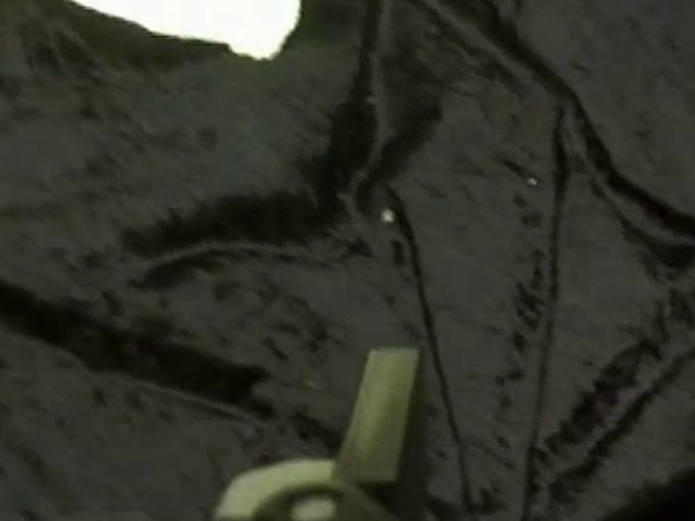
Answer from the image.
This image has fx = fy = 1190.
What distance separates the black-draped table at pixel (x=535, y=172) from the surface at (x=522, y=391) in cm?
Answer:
10.0 centimetres
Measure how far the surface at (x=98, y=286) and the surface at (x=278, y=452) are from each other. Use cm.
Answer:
10.3 centimetres
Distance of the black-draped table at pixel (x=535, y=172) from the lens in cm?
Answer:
42.7 centimetres
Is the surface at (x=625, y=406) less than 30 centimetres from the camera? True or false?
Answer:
False
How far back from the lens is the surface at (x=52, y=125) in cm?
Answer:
47.8 centimetres
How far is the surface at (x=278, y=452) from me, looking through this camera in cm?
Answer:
52.6 centimetres
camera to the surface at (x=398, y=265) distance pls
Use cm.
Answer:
46.4 centimetres
